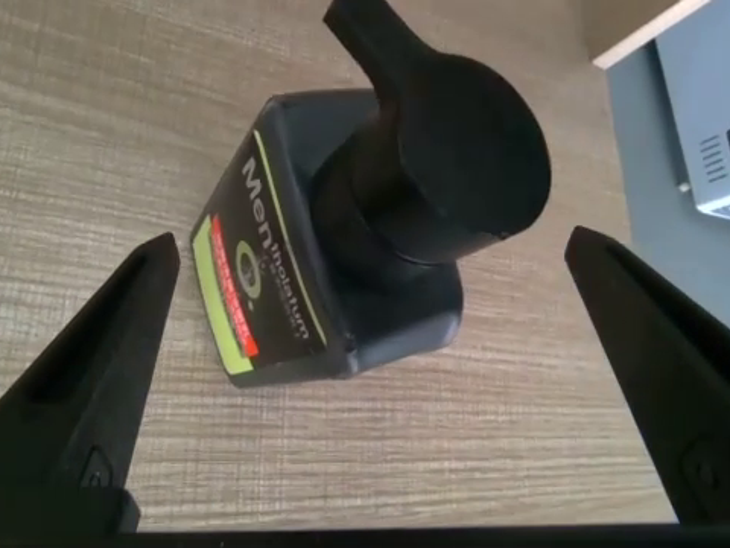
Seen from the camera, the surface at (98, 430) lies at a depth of 2.9 inches.
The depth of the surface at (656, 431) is 3.6 inches.
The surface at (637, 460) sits 10.8 inches from the camera.
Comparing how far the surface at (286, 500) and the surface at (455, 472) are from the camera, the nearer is the surface at (286, 500).
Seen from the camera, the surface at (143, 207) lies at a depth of 6.8 inches.
